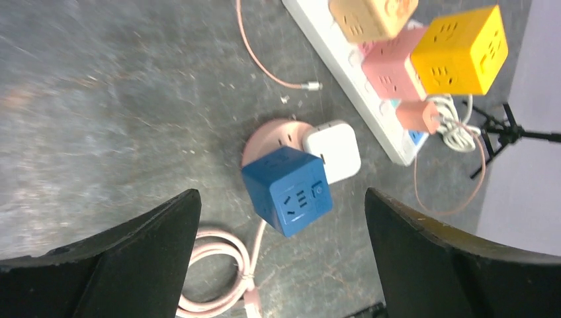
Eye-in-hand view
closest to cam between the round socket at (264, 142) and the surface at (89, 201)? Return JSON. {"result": "surface at (89, 201)"}
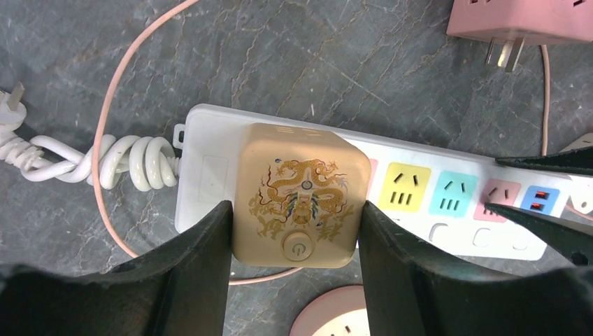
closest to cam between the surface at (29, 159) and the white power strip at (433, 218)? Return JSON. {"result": "surface at (29, 159)"}
